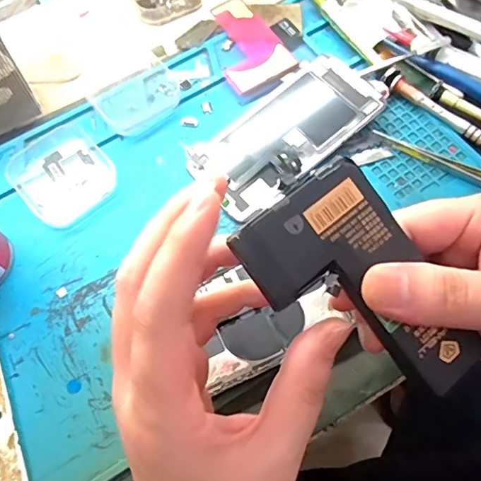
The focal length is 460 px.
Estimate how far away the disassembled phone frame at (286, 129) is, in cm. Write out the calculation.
Opposite edges: (222, 203), (386, 88)
Actual span ≈ 14.4 cm
Span in pixels = √((386 − 222)² + (203 − 88)²) = 200 px
Distance = focal length × actual span ÷ span in pixels = 460 × 14.4 ÷ 200 = 33.1 cm
